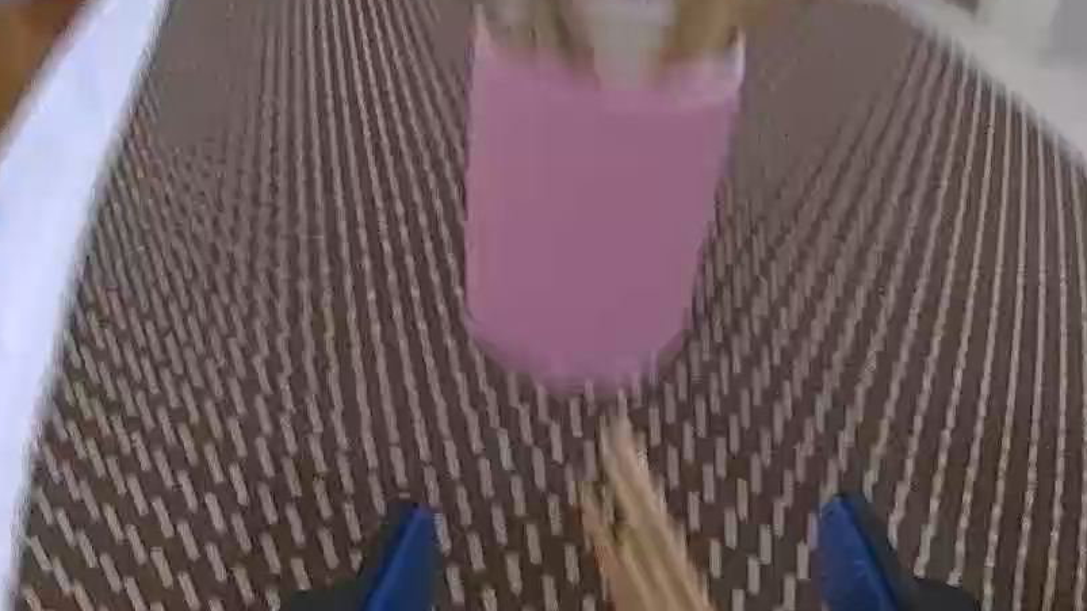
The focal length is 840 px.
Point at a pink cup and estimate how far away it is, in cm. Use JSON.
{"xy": [589, 183], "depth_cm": 22.4}
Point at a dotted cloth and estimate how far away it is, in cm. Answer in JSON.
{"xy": [927, 305], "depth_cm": 33.6}
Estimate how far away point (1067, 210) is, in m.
0.432
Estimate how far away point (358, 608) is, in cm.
9.0
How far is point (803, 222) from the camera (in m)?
0.369
